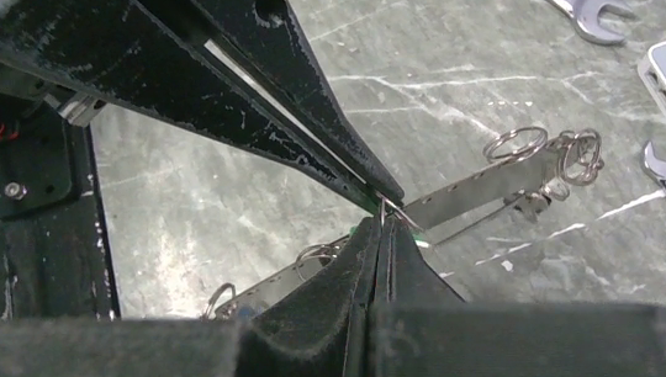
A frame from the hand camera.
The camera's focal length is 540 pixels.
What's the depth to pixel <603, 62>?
It's 40.0 cm away.

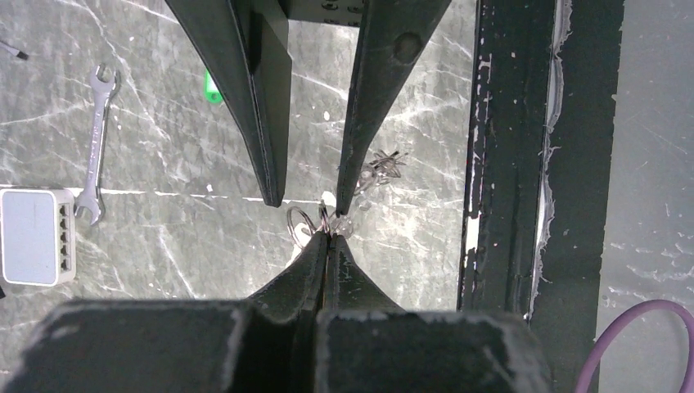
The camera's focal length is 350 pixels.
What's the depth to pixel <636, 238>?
It's 30.6 cm away.

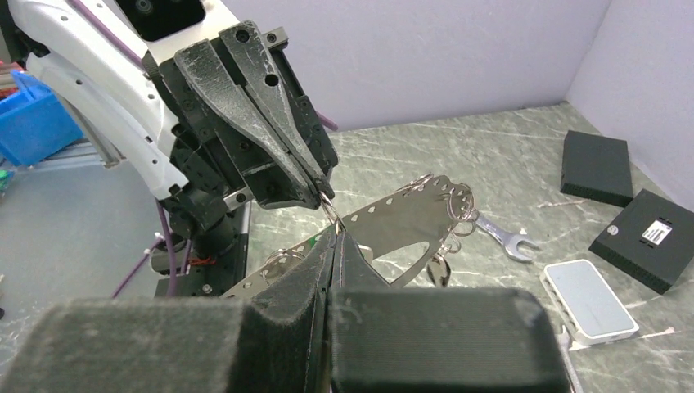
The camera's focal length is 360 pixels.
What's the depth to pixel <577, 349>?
It's 42.9 cm away.

